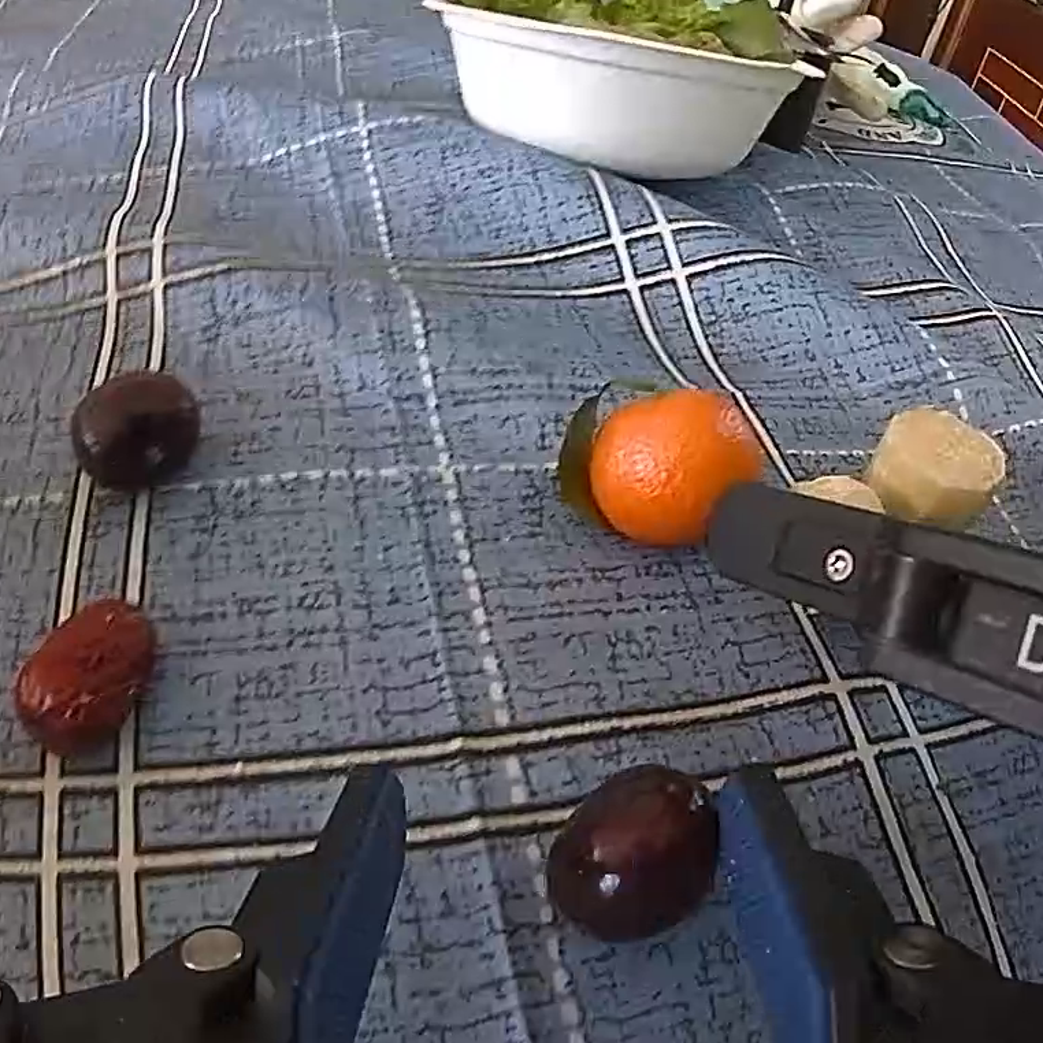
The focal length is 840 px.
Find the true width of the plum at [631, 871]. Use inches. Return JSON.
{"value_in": 1.2}
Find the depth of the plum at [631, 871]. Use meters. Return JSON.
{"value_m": 0.116}
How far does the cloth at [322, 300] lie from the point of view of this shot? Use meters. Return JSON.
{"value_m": 0.202}
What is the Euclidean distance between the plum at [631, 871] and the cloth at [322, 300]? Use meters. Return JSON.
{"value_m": 0.158}
